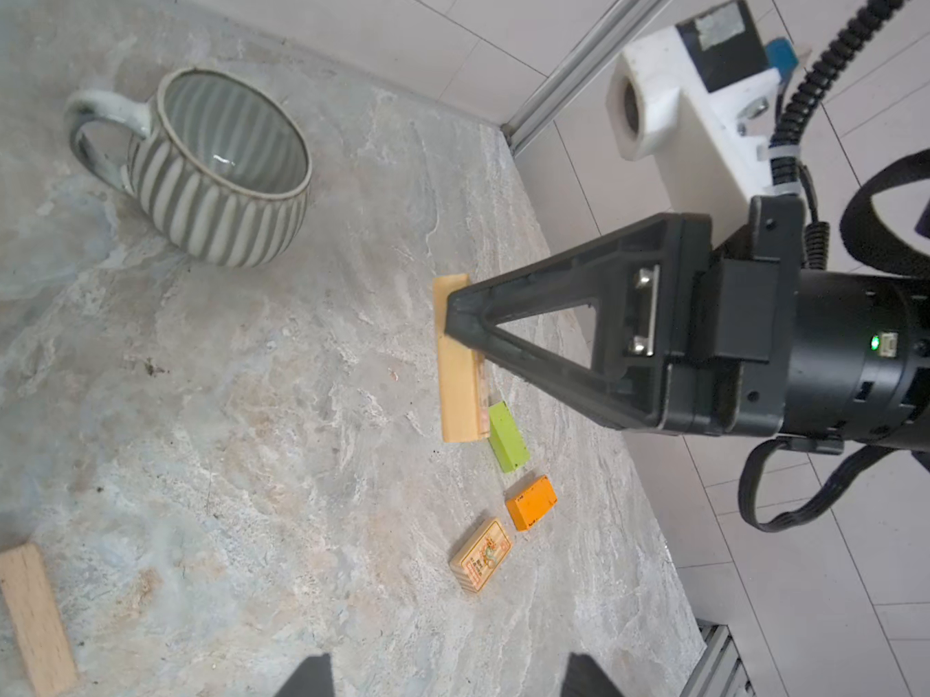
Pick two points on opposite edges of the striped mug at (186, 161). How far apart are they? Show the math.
Real size ≈ 10.0 cm
Edge pixels: (145, 211), (251, 86)
Size in the image = √((251 - 145)² + (211 - 86)²) = 164 px
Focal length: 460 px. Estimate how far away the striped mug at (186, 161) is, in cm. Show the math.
Depth = focal length · real size / size in the image = 460 · 10.0 / 164 = 28.0 cm
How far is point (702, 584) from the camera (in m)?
0.64
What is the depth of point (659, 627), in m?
0.54
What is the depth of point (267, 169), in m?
0.32
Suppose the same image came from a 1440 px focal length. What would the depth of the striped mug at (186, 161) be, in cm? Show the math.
Depth = focal length · real size / size in the image = 1440 · 10.0 / 164 = 87.8 cm
